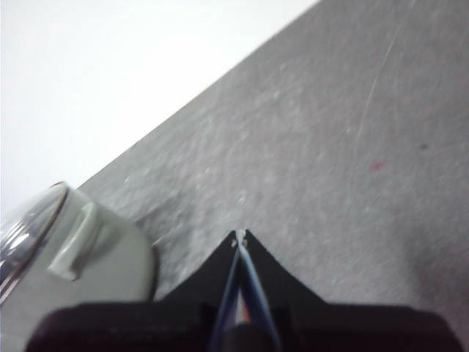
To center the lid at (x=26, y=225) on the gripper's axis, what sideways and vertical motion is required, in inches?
left 10.9 in / down 5.7 in

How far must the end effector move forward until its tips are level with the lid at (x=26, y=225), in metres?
0.264 m

